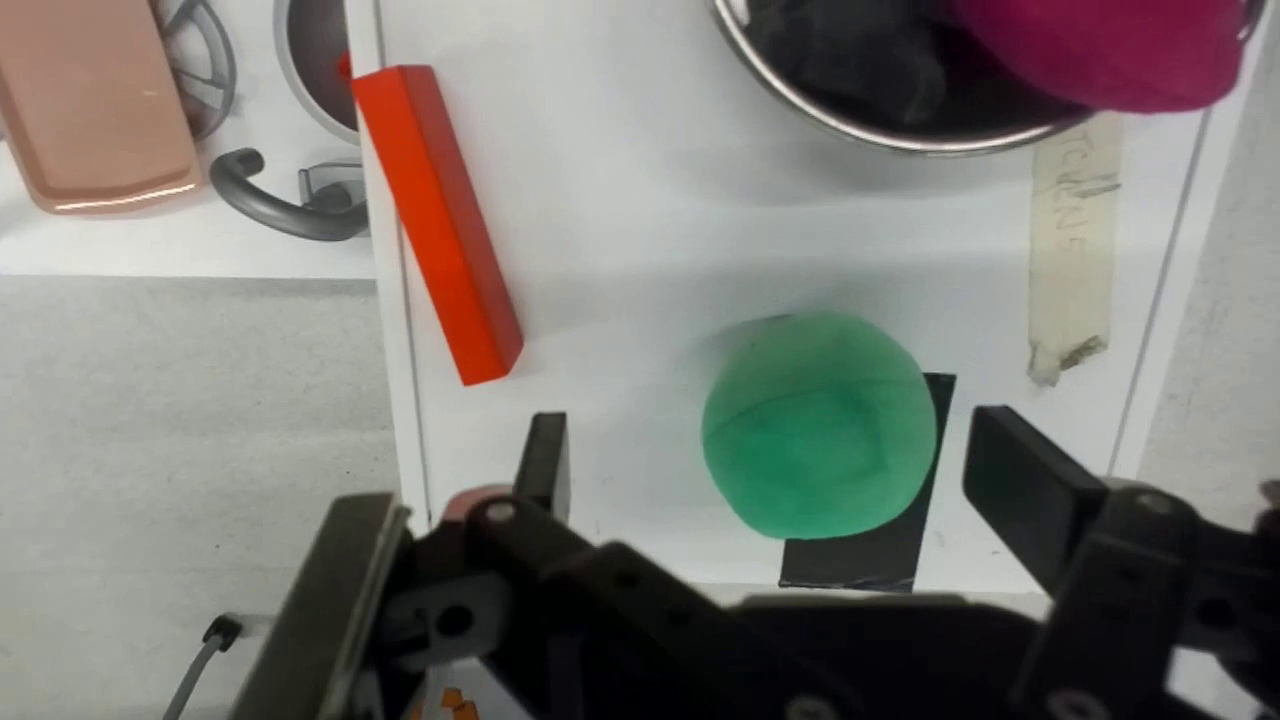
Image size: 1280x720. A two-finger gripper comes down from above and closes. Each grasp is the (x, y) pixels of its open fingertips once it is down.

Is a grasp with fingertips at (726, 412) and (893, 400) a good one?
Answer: No

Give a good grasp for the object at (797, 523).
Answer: [[669, 460], [955, 361]]

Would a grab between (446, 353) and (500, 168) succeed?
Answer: No

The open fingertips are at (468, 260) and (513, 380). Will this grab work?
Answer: No

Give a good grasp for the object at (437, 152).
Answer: [[401, 239], [514, 209]]

